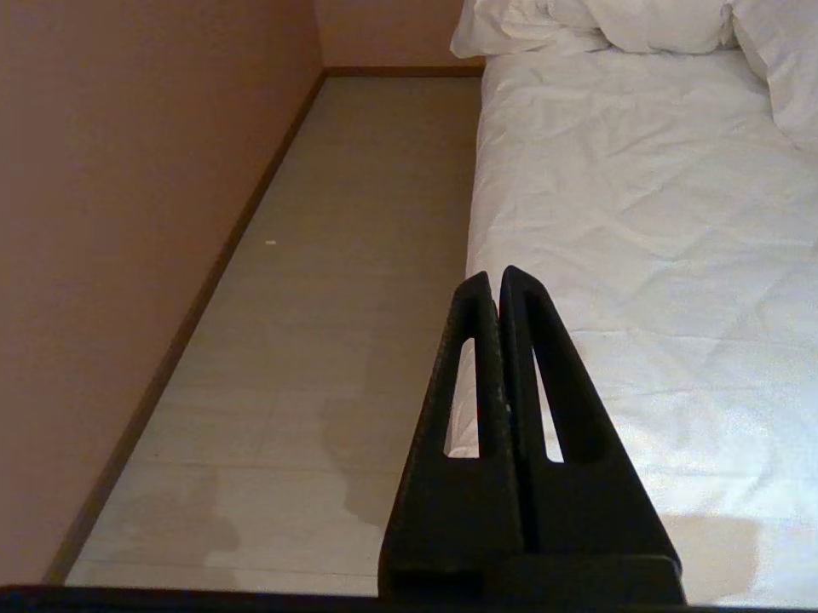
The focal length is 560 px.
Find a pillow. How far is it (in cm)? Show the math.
Pixel: (504, 26)
Edge pixels: (457, 28), (730, 28)
Size in the image = 730 - 457 = 273 px
Real size: about 54.1 cm
Distance from the camera = focal length * real size / size in the image = 560 * 54.1 / 273 = 111.0 cm
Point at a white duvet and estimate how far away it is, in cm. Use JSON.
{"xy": [763, 271], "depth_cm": 63.7}
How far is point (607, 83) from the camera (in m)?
1.011
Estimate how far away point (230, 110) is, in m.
1.527
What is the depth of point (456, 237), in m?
1.588
